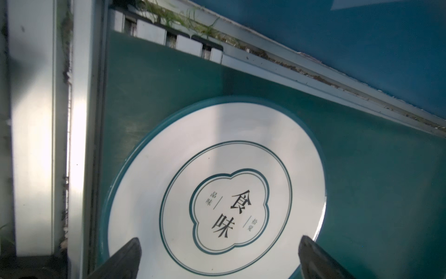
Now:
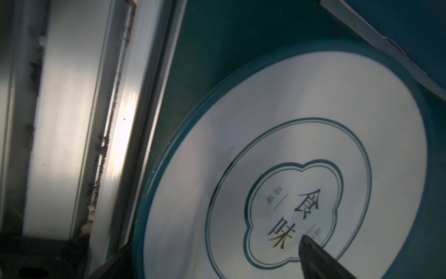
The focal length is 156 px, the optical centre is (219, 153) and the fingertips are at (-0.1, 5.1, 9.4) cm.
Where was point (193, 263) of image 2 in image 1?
[155, 255]
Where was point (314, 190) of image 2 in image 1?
[244, 191]
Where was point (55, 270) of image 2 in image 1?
[43, 276]
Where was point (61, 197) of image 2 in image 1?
[40, 225]
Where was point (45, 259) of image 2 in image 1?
[35, 269]
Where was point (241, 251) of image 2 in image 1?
[192, 243]
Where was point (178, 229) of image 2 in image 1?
[138, 231]
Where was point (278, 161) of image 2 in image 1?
[210, 173]
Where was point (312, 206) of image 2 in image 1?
[245, 203]
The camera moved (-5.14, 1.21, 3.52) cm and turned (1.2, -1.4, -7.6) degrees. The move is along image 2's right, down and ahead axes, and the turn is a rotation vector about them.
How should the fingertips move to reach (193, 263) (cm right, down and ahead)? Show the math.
Match in image 1: (155, 255)
Lens distortion: small
With the camera's turn undone = (155, 255) rotated by (-1.2, 1.4, 7.6) degrees = (145, 249)
Parallax in x = 145 - 193 = -48 px
Pixels from centre = 145 - 219 = -74 px
Depth = (focal length * move right - pixels from centre * move ahead) / parallax = (156 * (-5.14) - (-74) * 3.52) / (-48) = (-801.84 - (-260.48)) / (-48) = -541.36 / (-48) = 11.3 cm
Right of the camera ~ -1.9 cm
Down from the camera ~ 7.3 cm
Offset = (right, down, depth) - fingertips = (-1.9, 7.3, 11.3) - (-0.1, 5.1, 9.4) = (-1.8, 2.2, 1.9) cm
Between the fingers? no
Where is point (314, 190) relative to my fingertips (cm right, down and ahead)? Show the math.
Match in image 1: (244, 191)
Lens distortion: small
With the camera's turn undone = (244, 191) rotated by (-1.2, 1.4, 7.6) degrees = (243, 198)
Parallax in x = 243 - 314 = -71 px
Pixels from centre = 243 - 219 = 24 px
Depth = (focal length * move right - pixels from centre * move ahead) / parallax = (156 * (-5.14) - 24 * 3.52) / (-71) = (-801.84 - 84.48) / (-71) = -886.32 / (-71) = 12.5 cm
Right of the camera ~ 7.6 cm
Down from the camera ~ 2.7 cm
Offset = (right, down, depth) - fingertips = (7.6, 2.7, 12.5) - (-0.1, 5.1, 9.4) = (7.7, -2.4, 3.1) cm
Between the fingers? no
